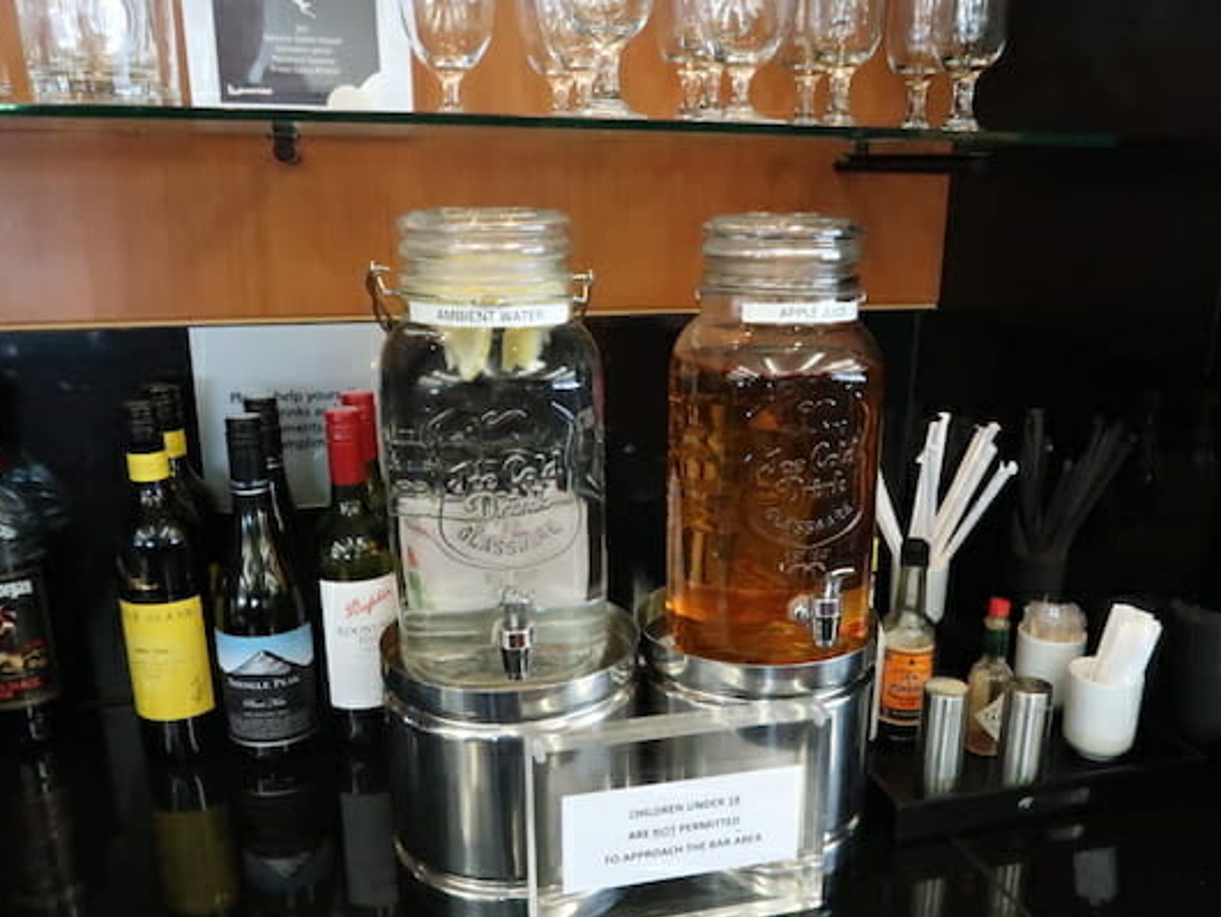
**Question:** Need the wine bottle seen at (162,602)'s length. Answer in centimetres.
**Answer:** It's 29 centimetres long.

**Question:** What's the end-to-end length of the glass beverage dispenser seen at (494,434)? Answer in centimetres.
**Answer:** I'd guess 33 centimetres.

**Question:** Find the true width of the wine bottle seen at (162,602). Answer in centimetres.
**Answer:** Looks like 6 centimetres.

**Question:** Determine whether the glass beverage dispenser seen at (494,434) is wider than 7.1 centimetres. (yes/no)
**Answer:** yes

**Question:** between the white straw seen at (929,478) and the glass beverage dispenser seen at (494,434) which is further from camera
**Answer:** My answer is the white straw.

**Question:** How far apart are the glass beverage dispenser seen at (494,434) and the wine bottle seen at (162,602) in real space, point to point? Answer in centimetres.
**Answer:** Best guess: 35 centimetres.

